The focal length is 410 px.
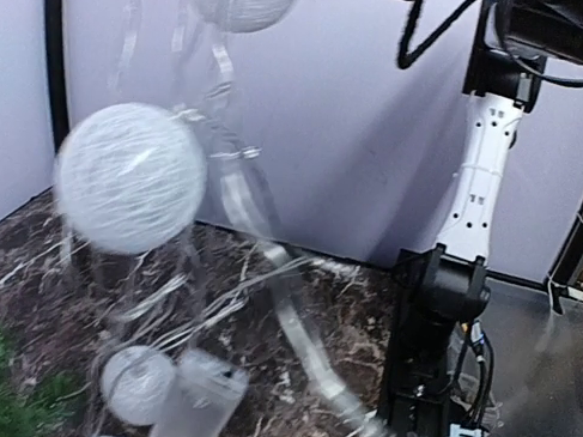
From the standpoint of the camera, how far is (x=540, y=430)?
0.387m

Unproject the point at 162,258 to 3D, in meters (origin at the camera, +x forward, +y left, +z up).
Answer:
(0.609, 0.199, -0.059)

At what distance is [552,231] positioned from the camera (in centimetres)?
60.0

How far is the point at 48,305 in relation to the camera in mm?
488

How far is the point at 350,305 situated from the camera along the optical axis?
563 millimetres

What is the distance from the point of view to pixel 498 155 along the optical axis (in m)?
0.415

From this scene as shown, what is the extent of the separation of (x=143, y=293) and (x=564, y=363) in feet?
2.027

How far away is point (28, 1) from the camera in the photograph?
59.5 centimetres

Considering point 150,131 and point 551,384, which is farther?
point 551,384

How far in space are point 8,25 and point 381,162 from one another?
2.334ft

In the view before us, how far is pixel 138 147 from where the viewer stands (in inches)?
6.75

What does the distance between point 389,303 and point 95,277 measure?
433 millimetres

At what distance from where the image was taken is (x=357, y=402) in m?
0.424

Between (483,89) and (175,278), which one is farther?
(175,278)

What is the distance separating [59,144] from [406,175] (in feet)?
2.315

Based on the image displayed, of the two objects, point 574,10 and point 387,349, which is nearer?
point 574,10

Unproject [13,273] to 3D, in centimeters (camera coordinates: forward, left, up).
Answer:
(52.9, 42.8, -7.9)
